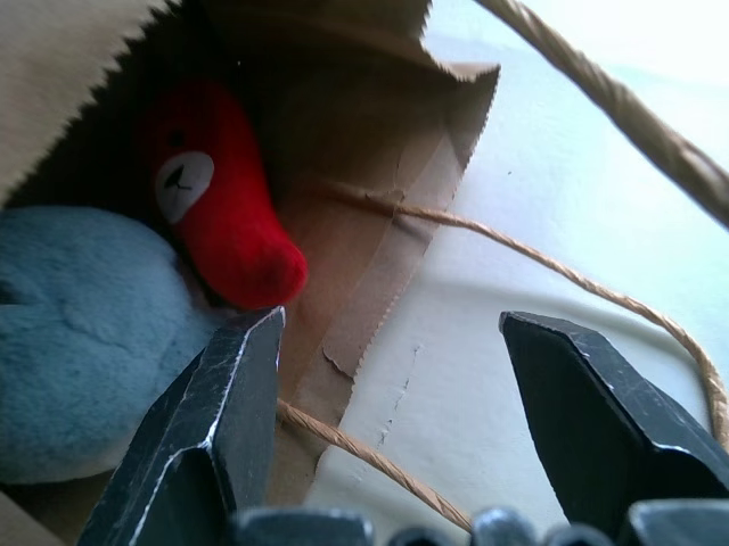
The distance from the camera to point 588,421 comes out to 6.9 centimeters.
Point 221,197 appears at a camera distance of 13.7 centimeters.
Of the two, point 100,386 and point 168,271, the one nearest the camera is point 100,386.
From the viewpoint of this photo, point 140,276 is 11.2 centimeters away.
The range from the camera to point 138,357 is 10.4 centimeters.
The camera depth at point 596,197 is 14.8 centimeters.
The distance from point 588,421 to point 138,357 is 9.4 centimeters.
